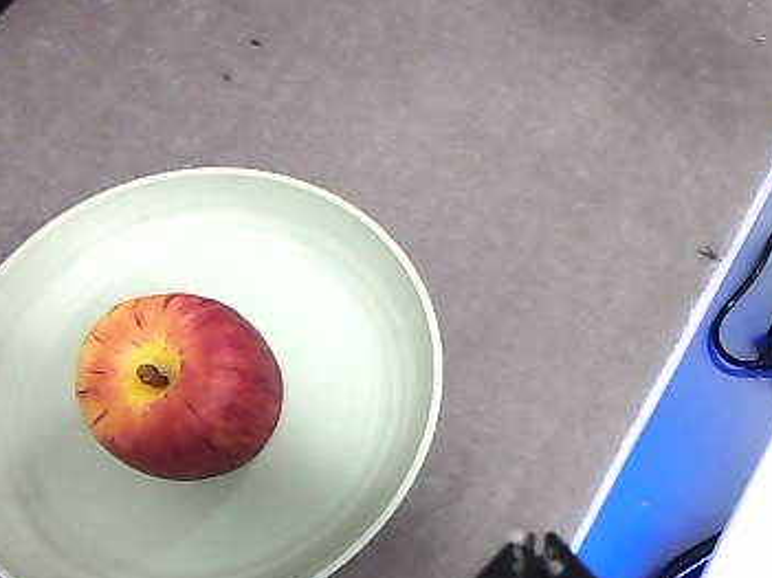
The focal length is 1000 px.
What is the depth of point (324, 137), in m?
0.478
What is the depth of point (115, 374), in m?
0.374
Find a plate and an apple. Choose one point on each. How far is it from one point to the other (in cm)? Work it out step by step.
Plate: at (324, 409), depth ≈ 41.7 cm
Apple: at (179, 385), depth ≈ 37.0 cm
Difference across the image ≈ 4.5 cm
Depth difference = 41.7 - 37.0 = 4.7 cm
Distance = √(difference across the image² + depth difference²) = √(4.5² + 4.7²) = 6.5 cm
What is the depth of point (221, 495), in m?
0.403
